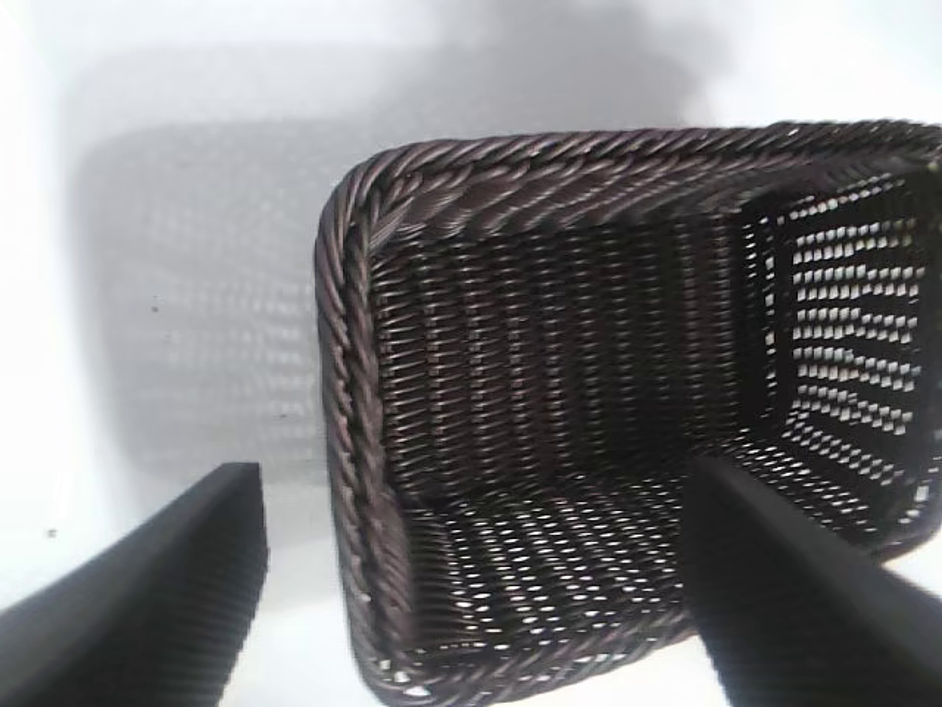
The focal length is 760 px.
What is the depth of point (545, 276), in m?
0.35
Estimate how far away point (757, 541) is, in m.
0.10
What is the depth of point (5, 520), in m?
0.28
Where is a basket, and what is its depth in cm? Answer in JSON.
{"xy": [564, 315], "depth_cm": 35.6}
